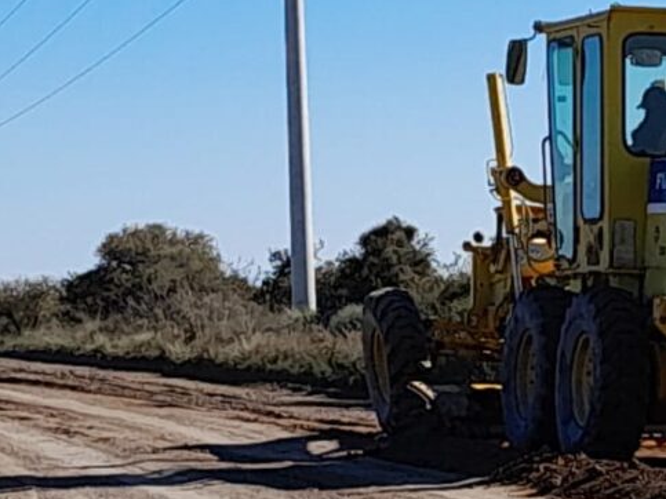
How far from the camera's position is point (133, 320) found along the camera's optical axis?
43.2 metres

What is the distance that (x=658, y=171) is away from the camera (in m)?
14.6

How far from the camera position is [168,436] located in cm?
1817

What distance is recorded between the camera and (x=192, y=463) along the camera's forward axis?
1553 cm

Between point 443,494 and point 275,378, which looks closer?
point 443,494

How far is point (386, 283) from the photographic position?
3943 cm

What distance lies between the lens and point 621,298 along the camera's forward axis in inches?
545

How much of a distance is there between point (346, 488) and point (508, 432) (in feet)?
8.29

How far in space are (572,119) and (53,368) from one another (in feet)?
64.3

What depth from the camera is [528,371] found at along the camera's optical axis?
1532 cm

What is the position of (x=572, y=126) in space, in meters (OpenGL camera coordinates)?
(1.92, 0.99, -15.37)

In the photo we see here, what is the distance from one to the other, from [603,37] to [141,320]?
28.4m

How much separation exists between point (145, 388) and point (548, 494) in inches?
571

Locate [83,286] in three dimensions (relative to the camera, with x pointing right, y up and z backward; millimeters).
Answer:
(-6544, -956, -51335)

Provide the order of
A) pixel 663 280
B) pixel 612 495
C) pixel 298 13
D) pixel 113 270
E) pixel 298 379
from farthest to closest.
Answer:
pixel 113 270
pixel 298 13
pixel 298 379
pixel 663 280
pixel 612 495

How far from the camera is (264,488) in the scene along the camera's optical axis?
13583 mm

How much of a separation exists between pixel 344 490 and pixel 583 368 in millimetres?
2080

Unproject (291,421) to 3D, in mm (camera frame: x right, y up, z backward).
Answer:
(-421, -1757, -19891)

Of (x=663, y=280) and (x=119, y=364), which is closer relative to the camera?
(x=663, y=280)

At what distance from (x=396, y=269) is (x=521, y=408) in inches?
946

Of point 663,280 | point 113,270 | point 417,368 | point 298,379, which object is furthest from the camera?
point 113,270

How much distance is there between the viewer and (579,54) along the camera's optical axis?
49.4 ft
